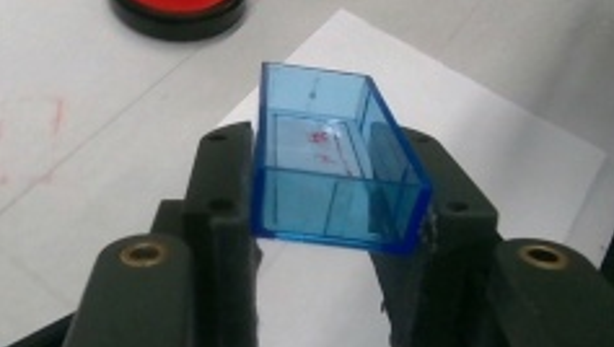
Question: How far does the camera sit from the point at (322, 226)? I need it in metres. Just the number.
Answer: 0.088

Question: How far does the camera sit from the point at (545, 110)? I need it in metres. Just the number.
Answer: 0.281

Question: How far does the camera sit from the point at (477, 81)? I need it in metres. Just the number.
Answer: 0.285

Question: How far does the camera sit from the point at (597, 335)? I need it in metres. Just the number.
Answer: 0.063

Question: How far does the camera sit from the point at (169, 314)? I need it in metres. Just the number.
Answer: 0.064

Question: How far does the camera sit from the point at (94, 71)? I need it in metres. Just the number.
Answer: 0.248

